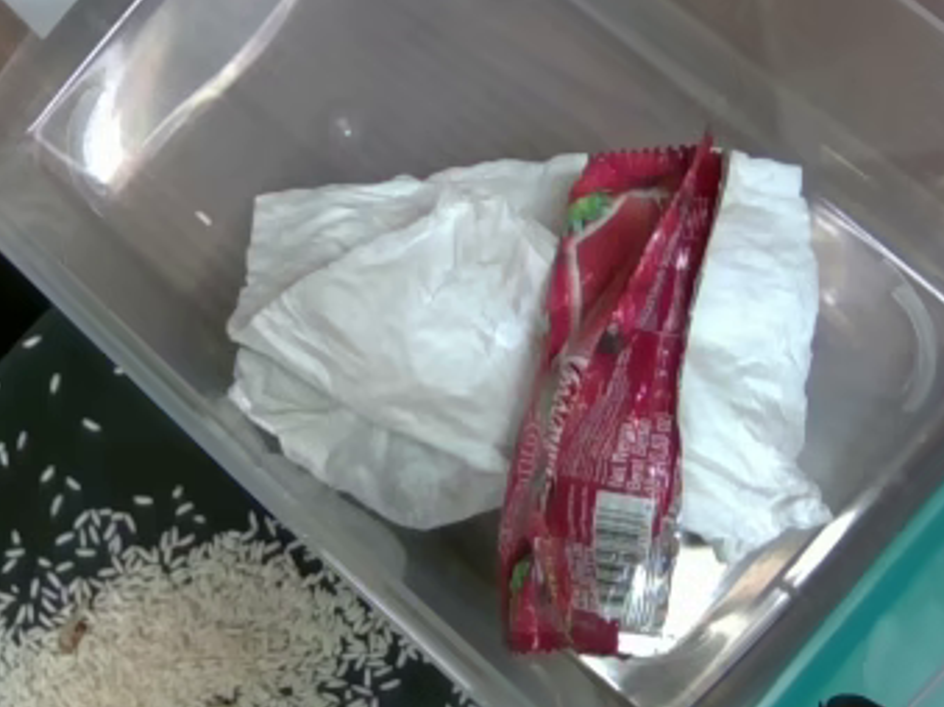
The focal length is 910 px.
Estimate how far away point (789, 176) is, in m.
0.275
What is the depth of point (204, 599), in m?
0.299
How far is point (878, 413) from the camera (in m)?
0.276
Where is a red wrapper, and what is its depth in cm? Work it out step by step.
Location: (597, 438)
Opposite edges: (573, 651), (635, 151)
Span in pixels = sqrt((635 - 573)**2 + (651 - 151)**2) = 504 px
Real span ~ 12.7 cm
Depth = focal length * real span / span in pixels = 910 * 12.7 / 504 = 22.9 cm
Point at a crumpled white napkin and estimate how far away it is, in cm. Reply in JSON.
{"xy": [374, 327], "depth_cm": 23.6}
